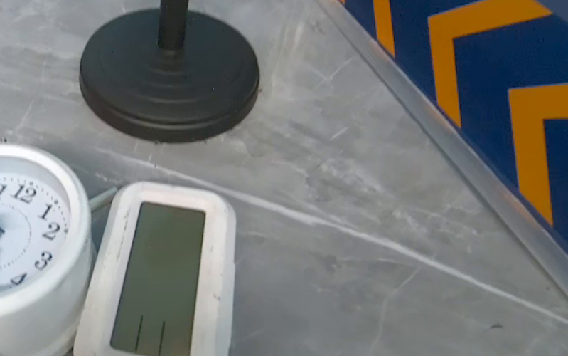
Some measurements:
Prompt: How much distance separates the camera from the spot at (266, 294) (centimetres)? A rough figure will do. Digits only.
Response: 23

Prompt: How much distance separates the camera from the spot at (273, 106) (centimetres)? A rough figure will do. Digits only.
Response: 31

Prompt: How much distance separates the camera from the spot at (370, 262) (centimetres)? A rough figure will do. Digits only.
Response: 25

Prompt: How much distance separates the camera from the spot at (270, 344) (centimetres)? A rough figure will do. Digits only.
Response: 21

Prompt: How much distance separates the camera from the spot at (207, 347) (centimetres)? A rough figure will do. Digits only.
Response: 17

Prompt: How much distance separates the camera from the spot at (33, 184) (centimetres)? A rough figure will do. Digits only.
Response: 18

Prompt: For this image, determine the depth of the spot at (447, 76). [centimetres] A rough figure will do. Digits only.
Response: 41

